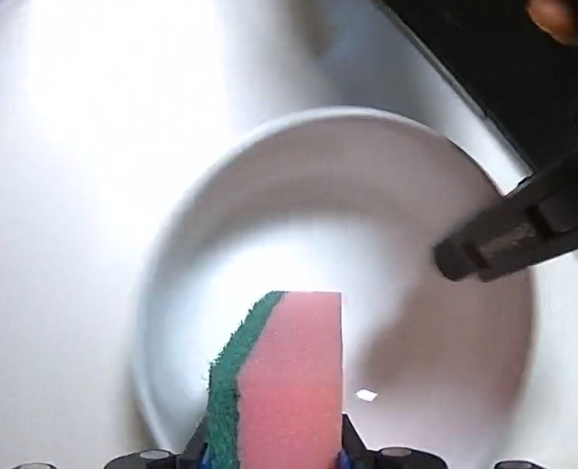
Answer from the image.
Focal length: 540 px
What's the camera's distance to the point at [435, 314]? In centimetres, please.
24.5

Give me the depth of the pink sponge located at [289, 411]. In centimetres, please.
10.9

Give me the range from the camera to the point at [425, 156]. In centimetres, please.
20.2

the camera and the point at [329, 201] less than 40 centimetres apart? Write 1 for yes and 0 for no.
1

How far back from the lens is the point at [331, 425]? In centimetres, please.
11.0

